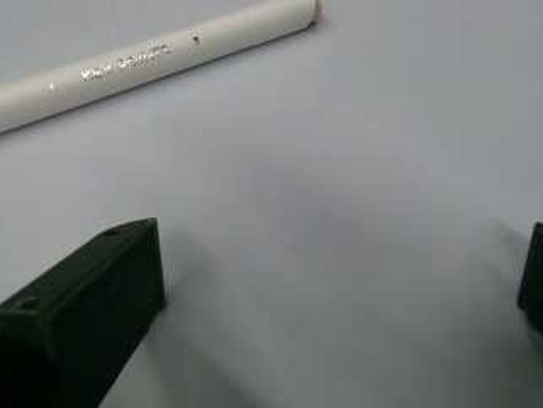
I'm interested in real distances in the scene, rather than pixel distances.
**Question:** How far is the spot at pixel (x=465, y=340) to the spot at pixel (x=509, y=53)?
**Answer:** approx. 10.5 centimetres

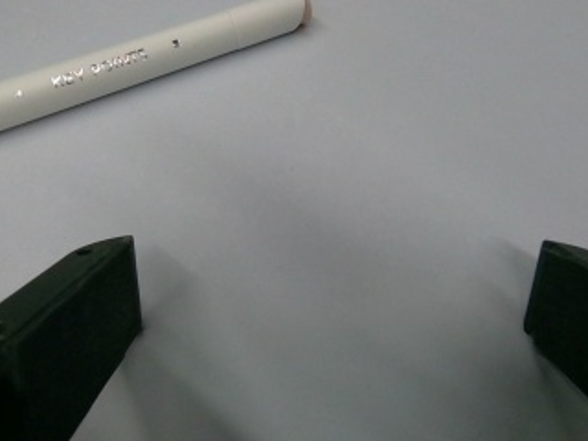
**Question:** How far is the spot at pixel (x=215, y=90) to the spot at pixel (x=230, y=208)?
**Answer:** approx. 4.3 centimetres

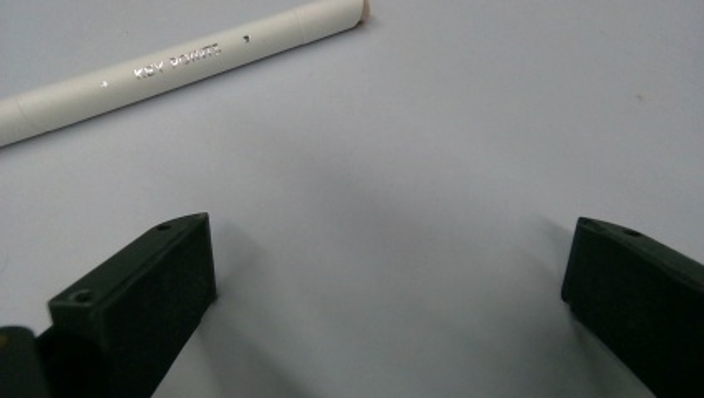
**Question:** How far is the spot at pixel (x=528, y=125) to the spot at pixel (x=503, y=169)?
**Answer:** approx. 2.1 centimetres

